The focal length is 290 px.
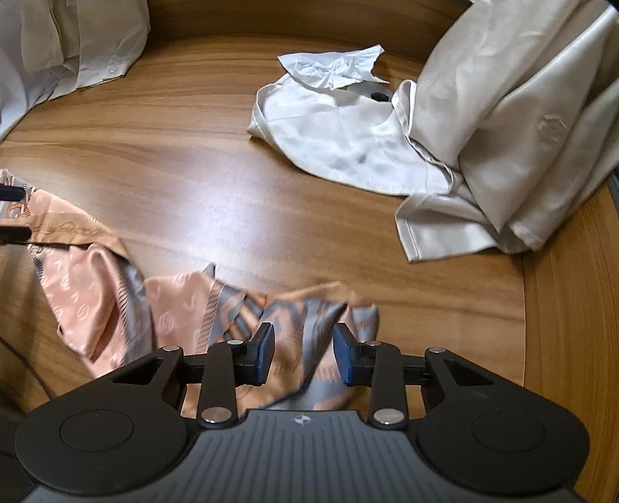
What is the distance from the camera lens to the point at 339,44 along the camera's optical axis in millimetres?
379

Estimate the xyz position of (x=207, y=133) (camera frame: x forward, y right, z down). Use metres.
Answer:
(0.277, -0.107, -0.124)

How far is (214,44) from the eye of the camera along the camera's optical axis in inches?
14.57

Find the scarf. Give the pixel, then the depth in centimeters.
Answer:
(240, 310), 18.6 centimeters

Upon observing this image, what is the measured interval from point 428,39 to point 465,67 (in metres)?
0.215

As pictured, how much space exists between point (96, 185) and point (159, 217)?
10.3 centimetres

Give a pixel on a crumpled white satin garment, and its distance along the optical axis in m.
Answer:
(350, 128), 0.278 m

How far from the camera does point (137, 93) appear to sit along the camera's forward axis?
313mm

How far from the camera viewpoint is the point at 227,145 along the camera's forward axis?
27.1cm

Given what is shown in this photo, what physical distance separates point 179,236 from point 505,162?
279mm

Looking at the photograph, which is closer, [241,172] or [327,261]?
[327,261]

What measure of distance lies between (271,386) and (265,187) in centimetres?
16.3

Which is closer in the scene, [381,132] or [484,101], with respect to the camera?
[484,101]

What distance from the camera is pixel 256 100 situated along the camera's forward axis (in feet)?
0.923

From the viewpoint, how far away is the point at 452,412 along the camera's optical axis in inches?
2.10

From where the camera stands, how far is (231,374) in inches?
2.85

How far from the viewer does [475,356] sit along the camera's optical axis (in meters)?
0.198

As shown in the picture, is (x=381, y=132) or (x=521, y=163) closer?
(x=521, y=163)

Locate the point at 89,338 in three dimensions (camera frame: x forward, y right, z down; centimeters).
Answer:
(17.2, -17.0, 6.6)
